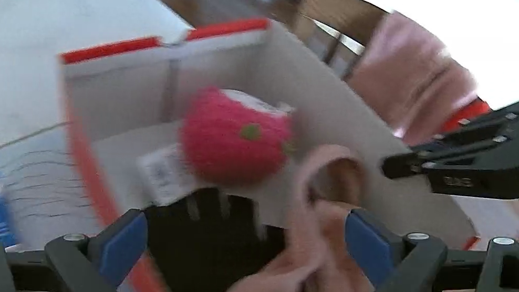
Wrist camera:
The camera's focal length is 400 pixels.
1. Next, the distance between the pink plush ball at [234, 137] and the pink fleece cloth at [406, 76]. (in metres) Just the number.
0.435
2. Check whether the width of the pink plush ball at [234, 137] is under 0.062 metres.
No.
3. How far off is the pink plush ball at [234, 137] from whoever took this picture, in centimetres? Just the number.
30.7
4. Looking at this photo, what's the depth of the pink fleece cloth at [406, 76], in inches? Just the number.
24.7
